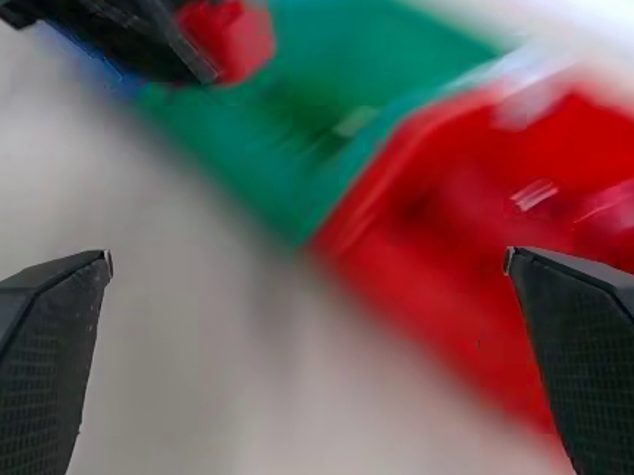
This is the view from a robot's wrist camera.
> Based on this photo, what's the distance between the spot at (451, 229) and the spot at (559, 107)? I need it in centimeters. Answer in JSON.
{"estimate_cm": 11.0}
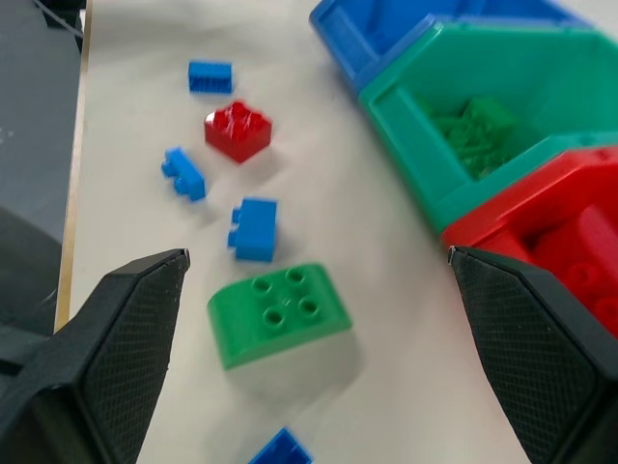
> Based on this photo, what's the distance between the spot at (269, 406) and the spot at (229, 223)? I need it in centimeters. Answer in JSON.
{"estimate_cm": 9.8}
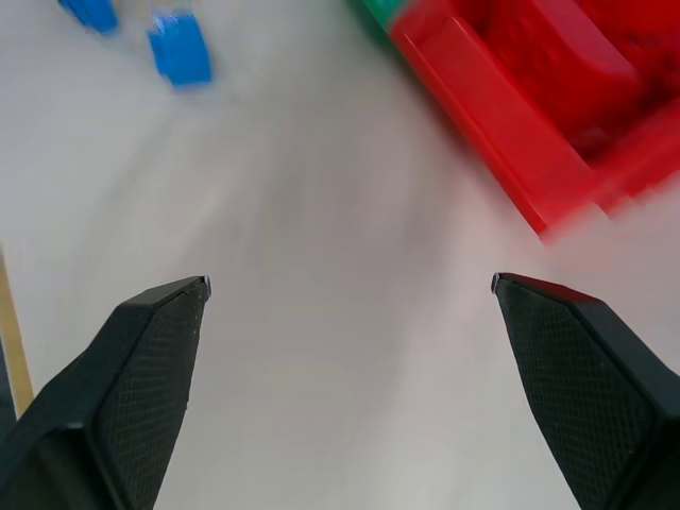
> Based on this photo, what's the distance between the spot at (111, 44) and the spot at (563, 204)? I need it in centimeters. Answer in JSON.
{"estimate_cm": 23.0}
